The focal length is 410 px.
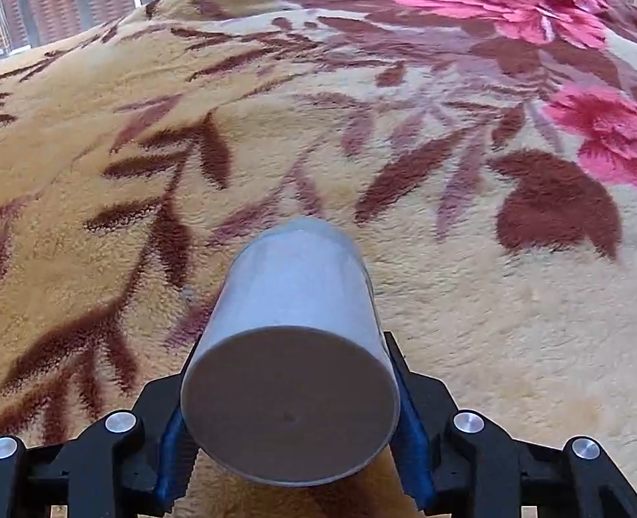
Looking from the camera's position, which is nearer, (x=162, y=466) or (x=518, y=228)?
(x=162, y=466)

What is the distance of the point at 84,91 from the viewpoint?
0.29 m

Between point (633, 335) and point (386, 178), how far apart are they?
0.15m

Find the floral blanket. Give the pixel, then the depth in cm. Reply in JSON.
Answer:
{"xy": [93, 186], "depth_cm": 19.9}

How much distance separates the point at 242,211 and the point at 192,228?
0.03m

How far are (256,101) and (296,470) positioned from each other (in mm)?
232

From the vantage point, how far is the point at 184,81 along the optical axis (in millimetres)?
288

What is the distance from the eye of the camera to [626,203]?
0.695 ft

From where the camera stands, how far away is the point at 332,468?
0.08 meters

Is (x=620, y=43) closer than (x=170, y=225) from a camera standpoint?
No

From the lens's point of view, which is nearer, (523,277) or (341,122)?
(523,277)

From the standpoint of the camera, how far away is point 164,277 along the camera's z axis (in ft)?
0.55

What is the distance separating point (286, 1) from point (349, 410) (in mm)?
480

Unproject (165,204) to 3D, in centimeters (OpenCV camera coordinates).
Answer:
(-7.5, -2.7, 19.2)

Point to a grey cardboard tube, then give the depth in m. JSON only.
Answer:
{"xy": [294, 347], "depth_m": 0.074}

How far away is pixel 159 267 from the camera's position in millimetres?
169

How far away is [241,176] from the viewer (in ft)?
0.69

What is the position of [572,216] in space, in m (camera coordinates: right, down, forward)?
(0.146, -0.023, 0.203)

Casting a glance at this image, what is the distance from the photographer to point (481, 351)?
14.7 cm
